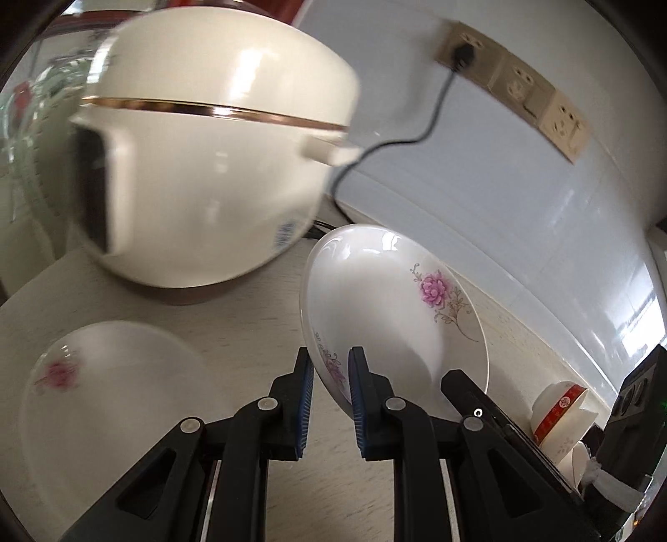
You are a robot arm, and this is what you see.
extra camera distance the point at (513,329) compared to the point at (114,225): 11 inches.
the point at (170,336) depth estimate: 7 inches.
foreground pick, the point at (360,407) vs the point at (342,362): The point at (360,407).
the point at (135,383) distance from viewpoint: 5 inches.
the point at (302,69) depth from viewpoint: 4 inches.
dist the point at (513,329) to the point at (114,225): 22 inches.
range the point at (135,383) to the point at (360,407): 6 inches.
